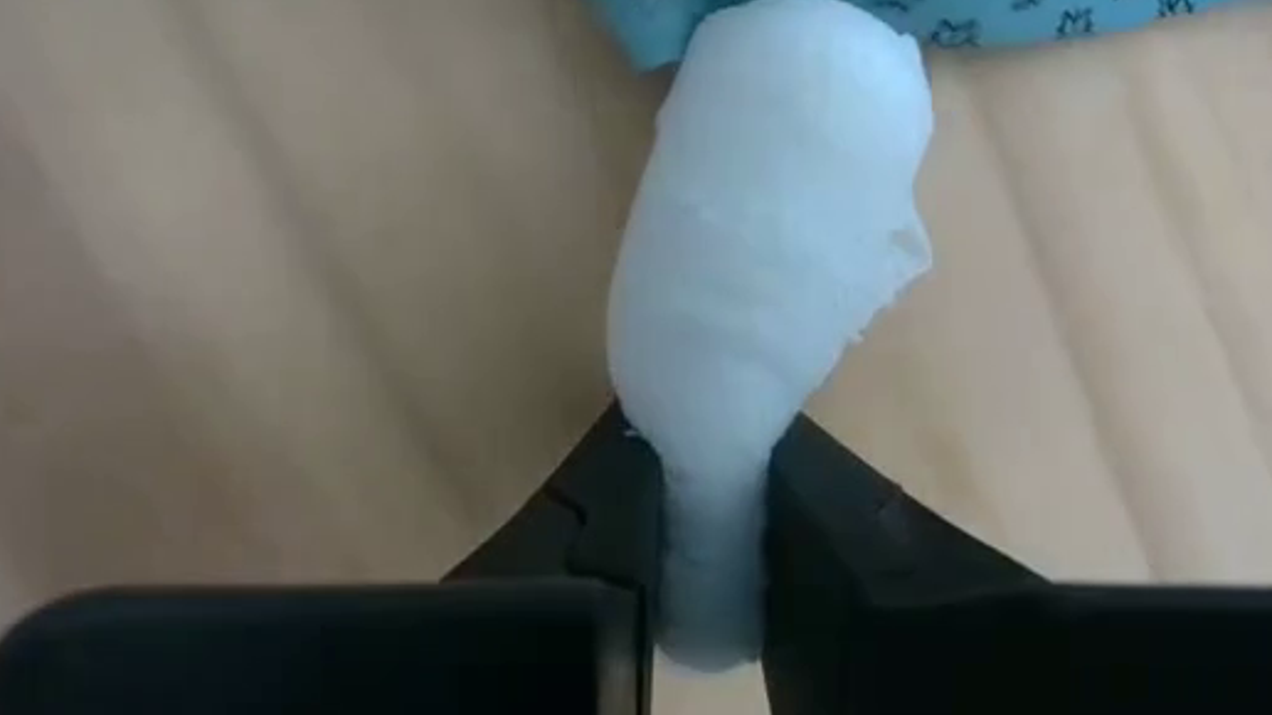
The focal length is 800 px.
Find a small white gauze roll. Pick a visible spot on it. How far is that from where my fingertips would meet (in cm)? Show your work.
Where the fingertips would meet: at (707, 420), depth ≈ 10.9 cm
Small white gauze roll: at (775, 245), depth ≈ 8.2 cm
Ahead = object depth - fingertip depth = 8.2 - 10.9 = -2.7 cm
Right of the fingertips ≈ 0.4 cm
Down from the fingertips ≈ -2.3 cm
Total distance = sqrt(ahead^2 + right^2 + down^2) = sqrt((-2.7)^2 + 0.4^2 + (-2.3)^2) = 3.6 cm
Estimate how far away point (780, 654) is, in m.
0.08
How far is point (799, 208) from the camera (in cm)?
8.2
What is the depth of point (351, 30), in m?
0.09
